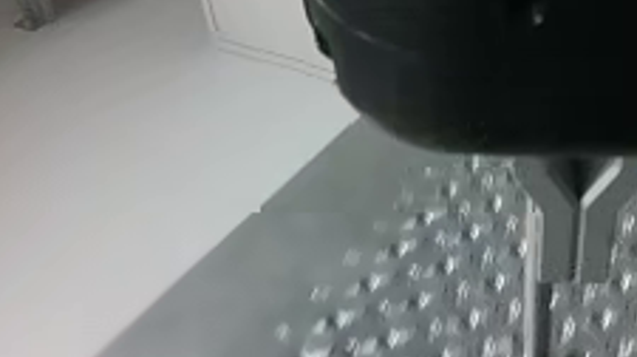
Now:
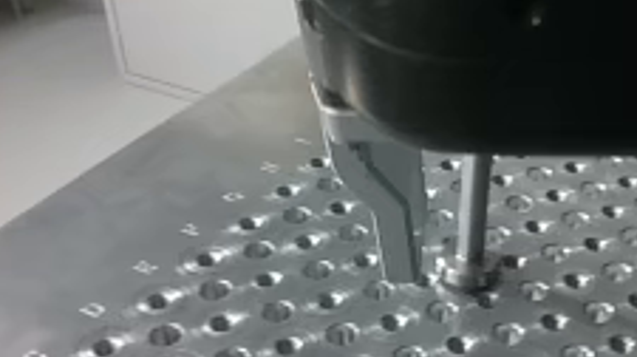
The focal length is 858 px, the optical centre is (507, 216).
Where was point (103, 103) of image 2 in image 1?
[197, 71]
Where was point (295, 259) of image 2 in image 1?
out of view
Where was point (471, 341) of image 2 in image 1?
out of view
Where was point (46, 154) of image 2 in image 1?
[148, 124]
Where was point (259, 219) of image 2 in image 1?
[345, 314]
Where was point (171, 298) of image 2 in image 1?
out of view
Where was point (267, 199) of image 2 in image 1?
[352, 292]
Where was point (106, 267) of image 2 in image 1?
out of view
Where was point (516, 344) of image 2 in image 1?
out of view
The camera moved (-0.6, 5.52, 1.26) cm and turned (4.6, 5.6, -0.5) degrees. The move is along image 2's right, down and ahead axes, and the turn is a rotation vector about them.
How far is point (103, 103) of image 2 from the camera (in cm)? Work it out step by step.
Same point in image 1: (197, 71)
Lens distortion: small
With the camera's turn undone = (197, 71) rotated by (-4.6, -5.6, 0.5) degrees = (103, 133)
Parallax in y = 133 - 103 = 30 px
Pixels from centre = 133 - 216 = -83 px
Depth = (focal length × move down - pixels from centre × move ahead) / parallax = (858 × 5.52 - (-83) × 1.26) / 30 = (4736.16 - (-104.58)) / 30 = 4840.74 / 30 = 161.4 cm
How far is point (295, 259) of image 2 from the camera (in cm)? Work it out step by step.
Same point in image 1: out of view, so can't triangulate
Depth ≈ 25.7 cm
